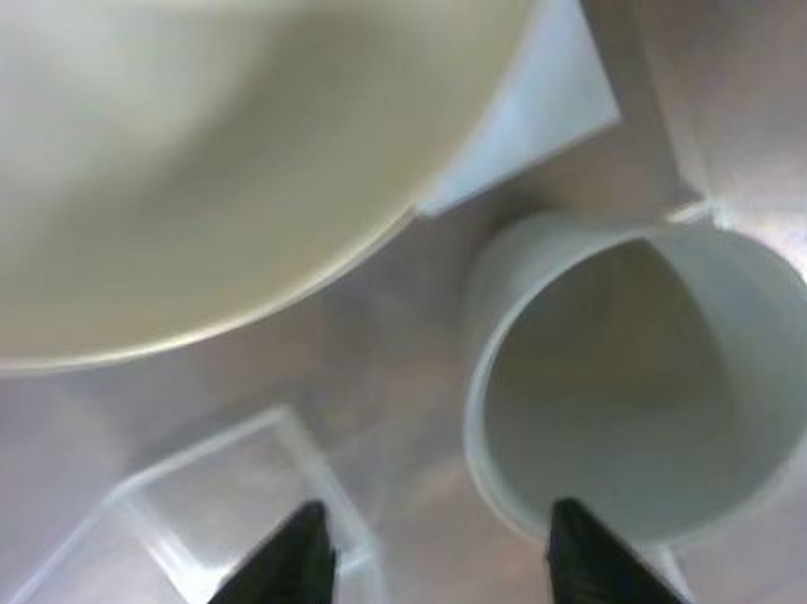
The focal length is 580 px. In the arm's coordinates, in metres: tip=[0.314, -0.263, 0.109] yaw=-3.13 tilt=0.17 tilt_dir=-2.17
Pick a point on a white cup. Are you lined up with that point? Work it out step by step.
White cup: pixel (646, 332)
Spot straight below the gripper: (411, 315)
Offset right in the image ≈ 0.078 m
Offset up in the image ≈ -0.001 m
Image right, in the arm's axes = (cos(yaw), sin(yaw)) = (cos(-3.13), sin(-3.13)) = (-1.000, -0.012)
Image up, in the arm's axes = (-sin(yaw), cos(yaw)) = (0.012, -1.000)
Move = offset right · image right + offset up · image up = 0.078 · (-1.000, -0.012) + (-0.001) · (0.012, -1.000) = (-0.078, 0.000) m
New position = tip + move = (0.314, -0.263) + (-0.078, 0.000) = (0.236, -0.263) m
Distance to move = √((-0.078)² + 0.000²) = 0.078 m
Lined up (within 0.02 m)? 0.078 ≥ 0.02, so no
